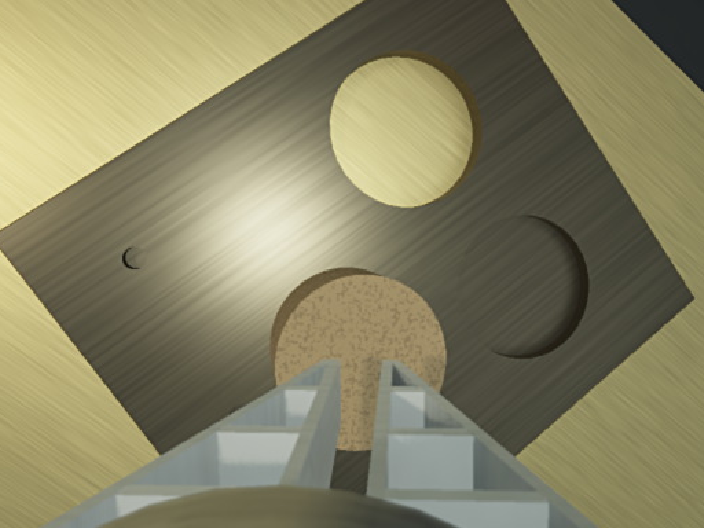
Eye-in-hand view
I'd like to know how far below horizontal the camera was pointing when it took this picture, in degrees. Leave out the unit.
79
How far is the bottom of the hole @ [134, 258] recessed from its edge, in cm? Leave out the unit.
0.5
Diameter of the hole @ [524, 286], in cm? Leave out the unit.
4.9
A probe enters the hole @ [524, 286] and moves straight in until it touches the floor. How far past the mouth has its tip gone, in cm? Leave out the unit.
0.6
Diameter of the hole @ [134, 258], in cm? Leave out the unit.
0.7
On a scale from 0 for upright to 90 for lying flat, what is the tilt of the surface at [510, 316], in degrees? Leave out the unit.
90
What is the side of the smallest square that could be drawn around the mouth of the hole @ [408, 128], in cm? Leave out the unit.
5.2
